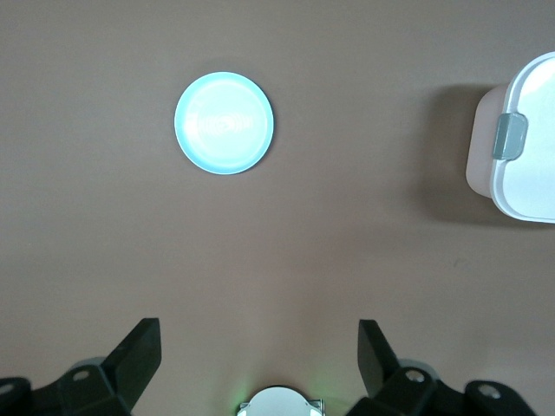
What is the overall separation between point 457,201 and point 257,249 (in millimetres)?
402

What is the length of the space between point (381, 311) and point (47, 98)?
0.79 meters

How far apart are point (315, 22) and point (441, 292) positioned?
0.58m

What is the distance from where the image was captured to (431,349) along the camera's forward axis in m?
0.71

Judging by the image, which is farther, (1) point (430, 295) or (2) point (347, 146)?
(1) point (430, 295)

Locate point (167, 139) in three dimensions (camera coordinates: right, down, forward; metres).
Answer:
(-0.218, -0.139, 0.649)

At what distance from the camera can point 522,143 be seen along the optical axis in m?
0.48

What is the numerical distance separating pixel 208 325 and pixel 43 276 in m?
0.37

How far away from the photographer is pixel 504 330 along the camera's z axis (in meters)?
0.69

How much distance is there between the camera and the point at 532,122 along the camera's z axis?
47.2cm

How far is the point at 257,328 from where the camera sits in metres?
0.72

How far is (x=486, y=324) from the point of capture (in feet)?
2.28

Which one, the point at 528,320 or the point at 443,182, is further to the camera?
the point at 528,320

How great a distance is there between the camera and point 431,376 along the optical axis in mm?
104

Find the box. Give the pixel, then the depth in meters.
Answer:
(525,139), 0.476 meters

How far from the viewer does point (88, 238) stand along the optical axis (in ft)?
2.28

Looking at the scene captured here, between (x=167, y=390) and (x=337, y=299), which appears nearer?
(x=337, y=299)

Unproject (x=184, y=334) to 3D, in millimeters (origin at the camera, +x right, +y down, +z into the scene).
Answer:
(-208, 267, 726)
